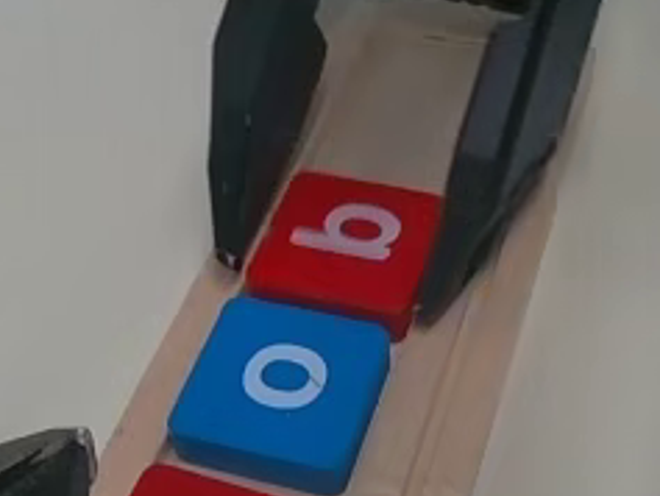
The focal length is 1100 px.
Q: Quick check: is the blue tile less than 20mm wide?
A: no
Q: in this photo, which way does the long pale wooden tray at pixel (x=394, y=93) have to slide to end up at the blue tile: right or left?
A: left
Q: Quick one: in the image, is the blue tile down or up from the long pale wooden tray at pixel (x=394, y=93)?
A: down
